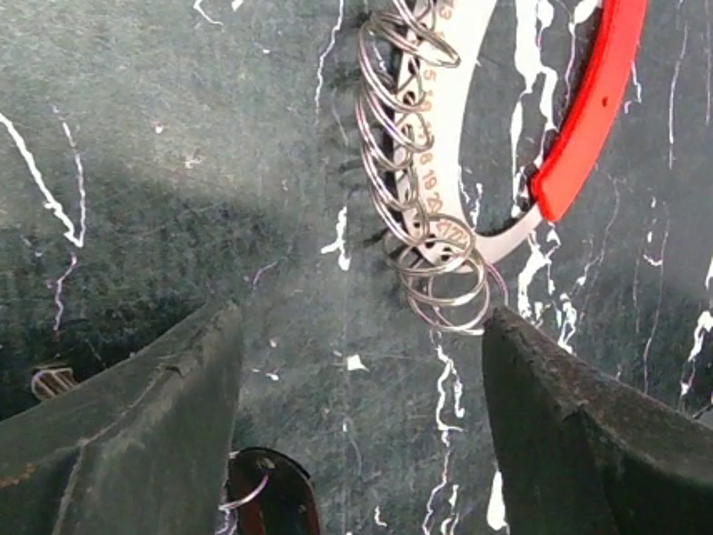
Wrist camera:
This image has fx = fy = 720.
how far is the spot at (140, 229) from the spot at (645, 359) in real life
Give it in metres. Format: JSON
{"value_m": 0.231}
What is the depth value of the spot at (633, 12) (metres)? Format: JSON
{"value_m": 0.221}
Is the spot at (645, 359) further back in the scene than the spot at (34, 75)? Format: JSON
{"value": true}
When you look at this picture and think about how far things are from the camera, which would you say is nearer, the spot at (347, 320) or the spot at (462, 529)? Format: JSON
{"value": "spot at (347, 320)"}
